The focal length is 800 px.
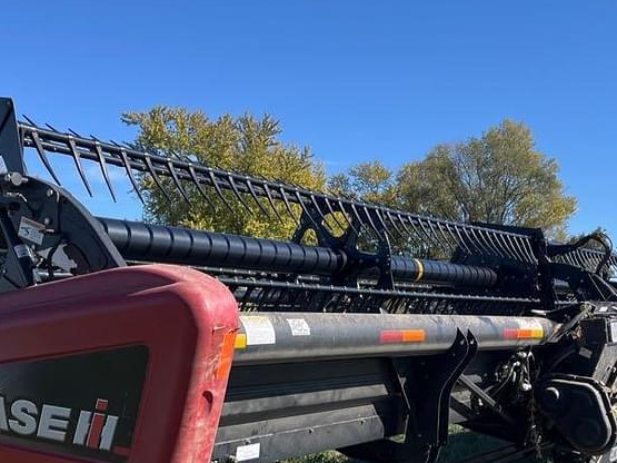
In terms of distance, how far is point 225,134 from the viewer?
21.8m

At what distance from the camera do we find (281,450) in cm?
337

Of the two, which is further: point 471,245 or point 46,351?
point 471,245

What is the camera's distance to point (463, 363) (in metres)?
3.91

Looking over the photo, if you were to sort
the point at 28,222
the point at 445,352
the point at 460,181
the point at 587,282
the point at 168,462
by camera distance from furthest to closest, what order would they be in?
1. the point at 460,181
2. the point at 587,282
3. the point at 445,352
4. the point at 28,222
5. the point at 168,462

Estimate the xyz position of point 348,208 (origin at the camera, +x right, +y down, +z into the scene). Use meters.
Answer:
(0.29, -0.16, 5.71)

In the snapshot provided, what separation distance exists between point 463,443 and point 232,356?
6079 millimetres

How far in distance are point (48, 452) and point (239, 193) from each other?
2.52m

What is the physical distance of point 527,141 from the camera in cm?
4107

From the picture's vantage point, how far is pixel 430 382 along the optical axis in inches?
161

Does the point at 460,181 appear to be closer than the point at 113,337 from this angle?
No

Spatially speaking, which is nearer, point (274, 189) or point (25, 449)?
point (25, 449)

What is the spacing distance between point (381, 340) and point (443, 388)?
0.79 m

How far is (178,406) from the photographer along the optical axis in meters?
2.37

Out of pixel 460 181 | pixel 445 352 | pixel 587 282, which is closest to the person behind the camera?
pixel 445 352

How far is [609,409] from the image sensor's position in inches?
188

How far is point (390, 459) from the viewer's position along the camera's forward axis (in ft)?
14.2

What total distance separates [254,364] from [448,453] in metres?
5.08

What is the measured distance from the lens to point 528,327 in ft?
15.1

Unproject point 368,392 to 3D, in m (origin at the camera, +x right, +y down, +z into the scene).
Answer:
(0.29, 0.77, 3.78)

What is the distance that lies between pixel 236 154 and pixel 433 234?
15.4 meters

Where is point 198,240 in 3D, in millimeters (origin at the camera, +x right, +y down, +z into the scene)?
(-591, 56, 4344)

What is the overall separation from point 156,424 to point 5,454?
0.67 m
